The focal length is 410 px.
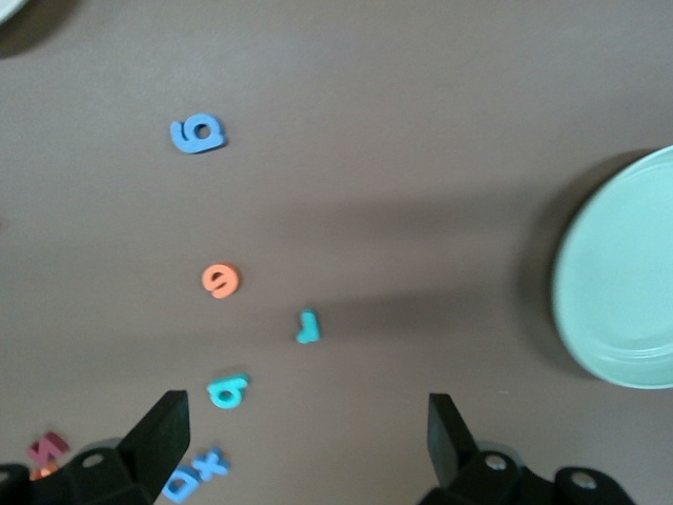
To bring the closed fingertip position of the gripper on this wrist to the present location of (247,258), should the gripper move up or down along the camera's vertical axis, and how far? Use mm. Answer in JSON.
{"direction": "up", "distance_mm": 57}

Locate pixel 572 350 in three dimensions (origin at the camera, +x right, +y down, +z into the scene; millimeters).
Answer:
(183, 76, 317)

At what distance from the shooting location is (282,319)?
32.6 centimetres

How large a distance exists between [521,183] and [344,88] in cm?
14.9

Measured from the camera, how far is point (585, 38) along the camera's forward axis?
0.924ft

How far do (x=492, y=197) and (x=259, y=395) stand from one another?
24.8cm

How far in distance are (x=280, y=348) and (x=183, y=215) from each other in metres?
0.130

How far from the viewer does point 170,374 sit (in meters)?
0.334

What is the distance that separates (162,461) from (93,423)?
0.277 m

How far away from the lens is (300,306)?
12.75 inches

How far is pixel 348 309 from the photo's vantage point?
327mm

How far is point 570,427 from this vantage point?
0.367m

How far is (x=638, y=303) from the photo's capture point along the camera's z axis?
13.04 inches

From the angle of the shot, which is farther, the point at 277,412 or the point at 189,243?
the point at 277,412

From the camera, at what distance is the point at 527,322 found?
336 millimetres

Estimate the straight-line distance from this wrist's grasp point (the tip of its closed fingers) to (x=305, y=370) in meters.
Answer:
0.180

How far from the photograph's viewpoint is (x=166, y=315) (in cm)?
32.0

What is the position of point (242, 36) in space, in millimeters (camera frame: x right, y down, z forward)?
(-65, -146, 272)

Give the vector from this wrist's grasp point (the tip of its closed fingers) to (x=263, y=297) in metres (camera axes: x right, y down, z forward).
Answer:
(-0.049, -0.026, 0.157)

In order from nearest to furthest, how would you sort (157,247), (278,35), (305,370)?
(278,35) < (157,247) < (305,370)

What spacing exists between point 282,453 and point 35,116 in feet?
1.070

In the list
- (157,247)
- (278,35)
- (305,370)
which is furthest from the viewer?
(305,370)

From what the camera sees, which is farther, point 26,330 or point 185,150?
point 26,330

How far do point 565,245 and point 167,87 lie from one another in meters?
0.303

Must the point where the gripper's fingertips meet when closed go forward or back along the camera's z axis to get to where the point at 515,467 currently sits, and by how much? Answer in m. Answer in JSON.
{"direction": "back", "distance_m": 0.062}

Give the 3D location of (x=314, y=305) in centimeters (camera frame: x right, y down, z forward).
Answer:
(-1.9, 4.1, 32.4)
